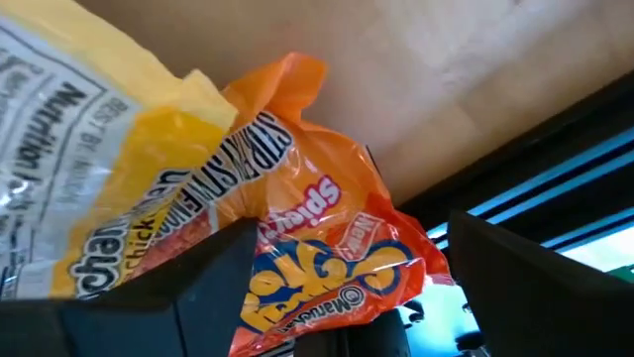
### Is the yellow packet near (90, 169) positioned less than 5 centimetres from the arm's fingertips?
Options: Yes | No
No

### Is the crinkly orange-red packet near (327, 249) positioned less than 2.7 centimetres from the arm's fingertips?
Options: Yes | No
Yes

